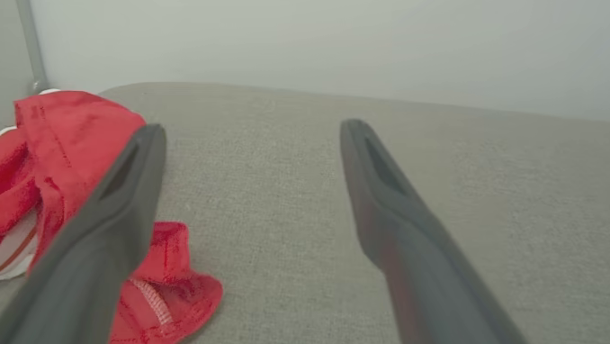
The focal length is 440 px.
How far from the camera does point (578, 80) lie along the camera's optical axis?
662mm

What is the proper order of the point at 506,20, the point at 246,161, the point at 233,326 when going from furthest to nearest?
1. the point at 506,20
2. the point at 246,161
3. the point at 233,326

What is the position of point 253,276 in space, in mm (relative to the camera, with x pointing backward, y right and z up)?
(-282, -33, -63)

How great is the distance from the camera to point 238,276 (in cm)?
28.1

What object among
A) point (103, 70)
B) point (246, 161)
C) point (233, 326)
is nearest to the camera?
point (233, 326)

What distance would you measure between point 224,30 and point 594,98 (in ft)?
1.911

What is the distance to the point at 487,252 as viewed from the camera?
0.307m

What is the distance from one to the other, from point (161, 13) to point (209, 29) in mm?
85

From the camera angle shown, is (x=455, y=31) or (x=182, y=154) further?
(x=455, y=31)

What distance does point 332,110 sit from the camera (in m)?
0.483

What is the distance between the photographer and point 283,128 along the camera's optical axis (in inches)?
17.14

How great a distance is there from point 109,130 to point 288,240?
5.93 inches

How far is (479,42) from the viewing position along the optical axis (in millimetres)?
649

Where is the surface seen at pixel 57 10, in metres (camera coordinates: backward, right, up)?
(-0.705, -0.436, 0.281)

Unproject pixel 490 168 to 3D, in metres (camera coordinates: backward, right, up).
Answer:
(-0.392, 0.159, 0.004)

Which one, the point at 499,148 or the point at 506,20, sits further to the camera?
the point at 506,20

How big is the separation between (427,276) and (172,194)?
296mm

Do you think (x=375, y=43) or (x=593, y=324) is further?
(x=375, y=43)

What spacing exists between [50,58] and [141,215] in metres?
0.840

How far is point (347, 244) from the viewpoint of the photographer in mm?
307

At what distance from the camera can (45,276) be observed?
6.6 cm

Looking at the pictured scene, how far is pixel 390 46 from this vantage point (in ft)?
2.193

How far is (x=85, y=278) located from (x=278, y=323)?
0.203 metres
